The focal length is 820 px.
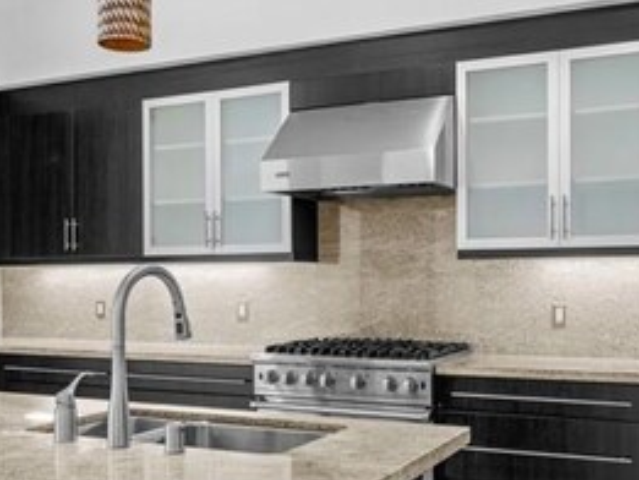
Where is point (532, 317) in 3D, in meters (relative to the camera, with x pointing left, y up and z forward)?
(-1.07, -0.39, 3.99)

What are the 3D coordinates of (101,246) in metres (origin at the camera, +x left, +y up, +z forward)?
(1.26, -0.05, 4.90)

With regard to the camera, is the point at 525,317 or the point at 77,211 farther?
the point at 77,211

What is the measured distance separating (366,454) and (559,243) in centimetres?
227

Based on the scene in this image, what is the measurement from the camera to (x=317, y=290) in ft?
15.2

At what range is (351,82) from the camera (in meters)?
4.19

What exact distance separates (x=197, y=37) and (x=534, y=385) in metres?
2.60

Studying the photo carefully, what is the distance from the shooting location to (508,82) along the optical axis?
12.5 ft

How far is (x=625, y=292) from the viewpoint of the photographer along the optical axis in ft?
12.4

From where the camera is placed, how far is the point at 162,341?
16.8ft

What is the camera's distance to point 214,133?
4.57 metres

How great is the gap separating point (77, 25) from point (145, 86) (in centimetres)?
61

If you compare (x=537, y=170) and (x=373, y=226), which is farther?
(x=373, y=226)

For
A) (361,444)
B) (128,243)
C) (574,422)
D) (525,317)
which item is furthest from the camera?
(128,243)

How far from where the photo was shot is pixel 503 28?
3832 mm

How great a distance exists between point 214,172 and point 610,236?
2.14 meters

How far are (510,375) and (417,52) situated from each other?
164 centimetres

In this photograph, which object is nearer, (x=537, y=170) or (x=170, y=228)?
(x=537, y=170)

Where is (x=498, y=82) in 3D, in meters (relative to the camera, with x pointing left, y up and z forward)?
(-0.85, 0.73, 3.84)

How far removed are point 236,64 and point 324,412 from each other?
1.95m

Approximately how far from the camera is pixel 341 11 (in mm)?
4180

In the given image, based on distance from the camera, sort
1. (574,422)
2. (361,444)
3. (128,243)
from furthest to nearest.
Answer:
(128,243) > (574,422) > (361,444)

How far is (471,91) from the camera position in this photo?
388cm
